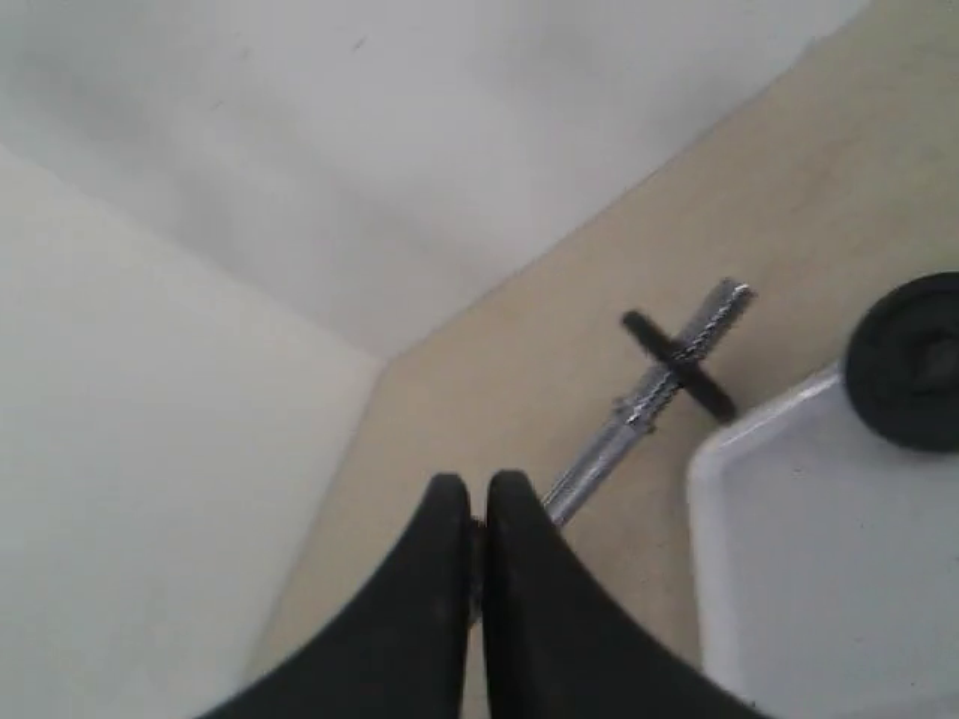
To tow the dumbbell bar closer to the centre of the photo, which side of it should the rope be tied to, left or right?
left
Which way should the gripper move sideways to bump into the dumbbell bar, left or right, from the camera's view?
right
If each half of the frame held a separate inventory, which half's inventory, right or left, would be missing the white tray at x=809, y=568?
left
